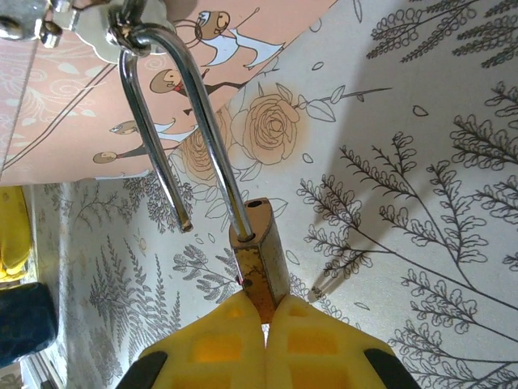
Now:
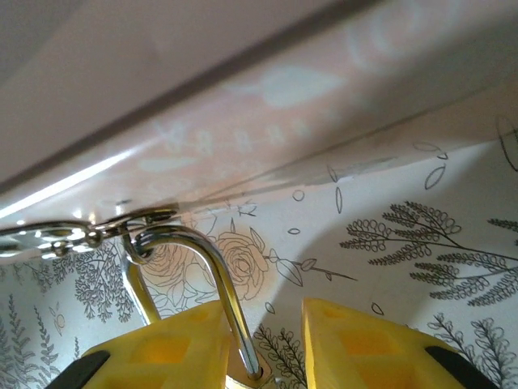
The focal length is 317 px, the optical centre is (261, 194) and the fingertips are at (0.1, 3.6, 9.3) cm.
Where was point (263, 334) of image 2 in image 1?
[305, 188]
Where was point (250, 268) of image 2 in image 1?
[283, 125]
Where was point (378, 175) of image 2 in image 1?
out of view
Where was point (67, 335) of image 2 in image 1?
[149, 255]
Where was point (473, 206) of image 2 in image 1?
out of view
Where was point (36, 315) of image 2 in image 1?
[126, 246]
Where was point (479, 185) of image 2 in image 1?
out of view
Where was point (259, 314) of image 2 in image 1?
[298, 169]
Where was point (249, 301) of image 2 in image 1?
[287, 159]
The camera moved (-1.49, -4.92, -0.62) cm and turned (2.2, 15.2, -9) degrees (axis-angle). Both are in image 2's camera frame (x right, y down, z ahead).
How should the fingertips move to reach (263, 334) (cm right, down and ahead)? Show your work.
Match in image 1: (305, 188)
Lens distortion: small
Without the rotation = (305, 188) rotated by (-2.2, -15.2, 9) degrees = (220, 201)
Shift in y = 201 - 334 = -133 px
Pixels from centre = 201 - 194 = 7 px
Depth = (focal length × move down - pixels from centre × move ahead) / shift = (317 × (-4.92) - 7 × (-0.62)) / (-133) = (-1559.64 - (-4.34)) / (-133) = -1555.3 / (-133) = 11.7 cm
Right of the camera = (x - centre x) × depth / focal length = (263 - 261) × 11.7 / 317 = 0.1 cm
Down from the camera = (y - centre y) × depth / focal length = (334 - 194) × 11.7 / 317 = 5.2 cm
Offset = (right, down, depth) - fingertips = (0.1, 5.2, 11.7) - (0.1, 3.6, 9.3) = (0.0, 1.6, 2.4) cm
Between the fingers? no
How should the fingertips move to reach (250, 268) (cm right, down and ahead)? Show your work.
Match in image 1: (283, 125)
Lens distortion: small
Without the rotation = (283, 125) rotated by (-2.2, -15.2, 9) degrees = (208, 135)
Shift in y = 135 - 268 = -133 px
Pixels from centre = 135 - 194 = -59 px
Depth = (focal length × move down - pixels from centre × move ahead) / shift = (317 × (-4.92) - (-59) × (-0.62)) / (-133) = (-1559.64 - 36.58) / (-133) = -1596.22 / (-133) = 12.0 cm
Right of the camera = (x - centre x) × depth / focal length = (250 - 261) × 12.0 / 317 = -0.4 cm
Down from the camera = (y - centre y) × depth / focal length = (268 - 194) × 12.0 / 317 = 2.8 cm
Offset = (right, down, depth) - fingertips = (-0.4, 2.8, 12.0) - (0.1, 3.6, 9.3) = (-0.5, -0.8, 2.7) cm
Between the fingers? no
